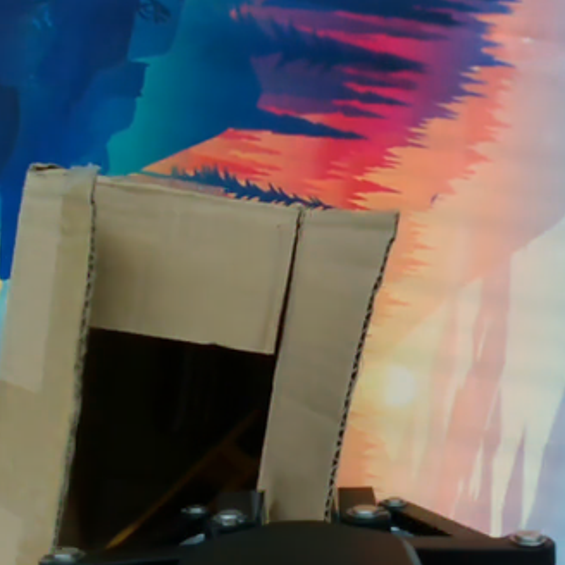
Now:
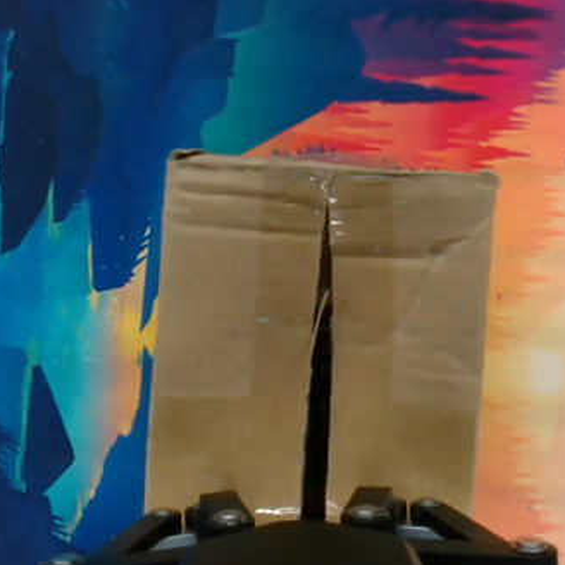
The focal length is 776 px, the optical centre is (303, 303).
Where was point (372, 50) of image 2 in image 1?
[268, 86]
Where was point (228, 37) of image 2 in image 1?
[139, 61]
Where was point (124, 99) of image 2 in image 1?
[42, 107]
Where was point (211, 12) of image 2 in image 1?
[126, 37]
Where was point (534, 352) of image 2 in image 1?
[390, 368]
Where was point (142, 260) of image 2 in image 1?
hidden
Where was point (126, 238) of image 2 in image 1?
hidden
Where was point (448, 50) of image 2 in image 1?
[335, 91]
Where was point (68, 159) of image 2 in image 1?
out of view
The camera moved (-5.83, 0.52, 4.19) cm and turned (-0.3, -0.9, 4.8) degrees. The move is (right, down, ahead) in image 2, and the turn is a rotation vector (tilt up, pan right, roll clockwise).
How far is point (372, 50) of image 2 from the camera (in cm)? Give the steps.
In image 1: (268, 86)
Lens distortion: small
With the camera's turn undone = (268, 86) rotated by (0.3, 0.9, -4.8) degrees = (262, 85)
Parallax in x = 262 - 372 = -110 px
Pixels from centre = 262 - 303 = -41 px
Depth = (focal length · move right - pixels from centre · move ahead) / parallax = (776 · (-5.83) - (-41) · 4.19) / (-110) = (-4524.08 - (-171.79)) / (-110) = -4352.29 / (-110) = 39.6 cm
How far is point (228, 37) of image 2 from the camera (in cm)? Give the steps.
In image 1: (139, 61)
Lens distortion: small
With the camera's turn undone = (139, 61) rotated by (0.3, 0.9, -4.8) degrees = (132, 71)
Parallax in x = 132 - 228 = -96 px
Pixels from centre = 132 - 303 = -171 px
Depth = (focal length · move right - pixels from centre · move ahead) / parallax = (776 · (-5.83) - (-171) · 4.19) / (-96) = (-4524.08 - (-716.49)) / (-96) = -3807.59 / (-96) = 39.7 cm
